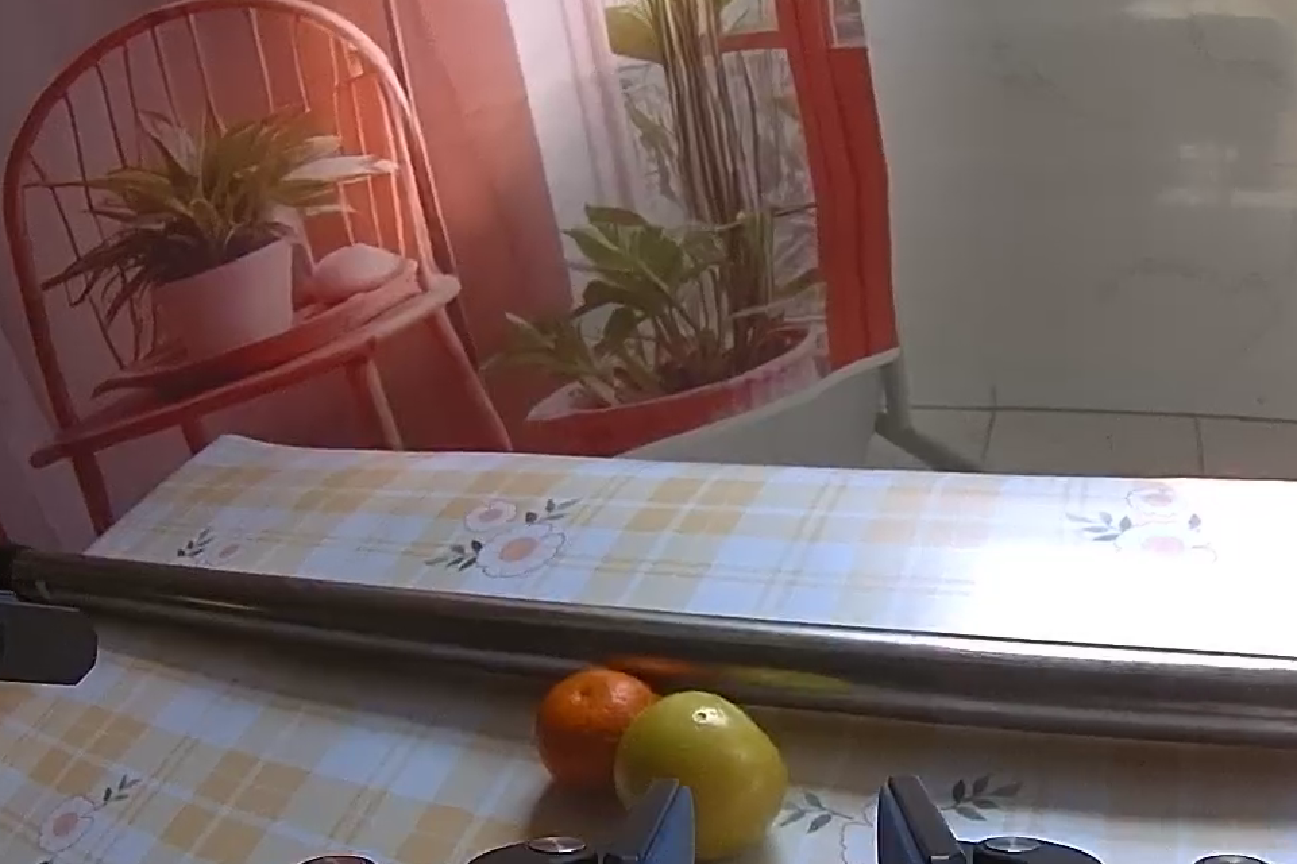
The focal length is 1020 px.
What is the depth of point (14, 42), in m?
0.603
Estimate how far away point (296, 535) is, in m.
0.482
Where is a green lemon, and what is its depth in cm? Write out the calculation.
Location: (706, 743)
Endpoints: (634, 720), (769, 823)
Size in pixels = sqrt((769 - 634)^2 + (823 - 720)^2) = 170 px
Actual size ≈ 4.6 cm
Distance from the camera = focal length * actual size / size in pixels = 1020 * 4.6 / 170 = 27.6 cm
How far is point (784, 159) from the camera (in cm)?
102.9
